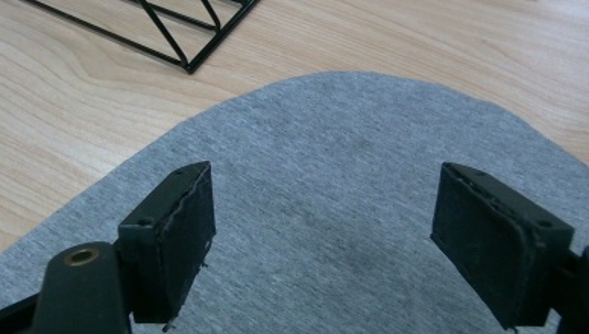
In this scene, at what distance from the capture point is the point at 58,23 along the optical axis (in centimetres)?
20.5

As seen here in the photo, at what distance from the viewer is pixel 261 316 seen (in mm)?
123

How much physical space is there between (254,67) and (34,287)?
14.2 cm

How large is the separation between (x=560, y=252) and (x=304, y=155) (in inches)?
4.13

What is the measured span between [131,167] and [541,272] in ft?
0.48

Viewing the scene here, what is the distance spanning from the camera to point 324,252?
13.5cm

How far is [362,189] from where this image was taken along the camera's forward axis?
0.15 meters

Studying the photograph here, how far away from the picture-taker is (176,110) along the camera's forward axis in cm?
17.3

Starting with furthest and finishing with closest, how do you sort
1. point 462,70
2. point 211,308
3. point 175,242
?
point 462,70, point 211,308, point 175,242

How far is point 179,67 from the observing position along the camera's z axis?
188 millimetres

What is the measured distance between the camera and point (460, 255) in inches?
3.37

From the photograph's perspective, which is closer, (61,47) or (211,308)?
(211,308)

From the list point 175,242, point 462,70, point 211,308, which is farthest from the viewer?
point 462,70

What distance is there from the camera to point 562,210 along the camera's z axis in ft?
0.46

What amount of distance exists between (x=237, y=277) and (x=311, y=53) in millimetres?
131

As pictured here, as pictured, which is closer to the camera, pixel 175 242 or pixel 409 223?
pixel 175 242

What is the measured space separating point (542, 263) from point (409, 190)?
85 mm

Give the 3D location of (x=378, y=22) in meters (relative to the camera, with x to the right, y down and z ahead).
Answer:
(0.054, -0.092, 0.207)

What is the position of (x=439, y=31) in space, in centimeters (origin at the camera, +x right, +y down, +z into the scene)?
(9.1, -8.5, 20.3)

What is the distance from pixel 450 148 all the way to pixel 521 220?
0.320ft

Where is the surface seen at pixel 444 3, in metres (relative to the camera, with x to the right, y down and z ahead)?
(0.100, -0.109, 0.216)

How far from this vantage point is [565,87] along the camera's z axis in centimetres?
18.3
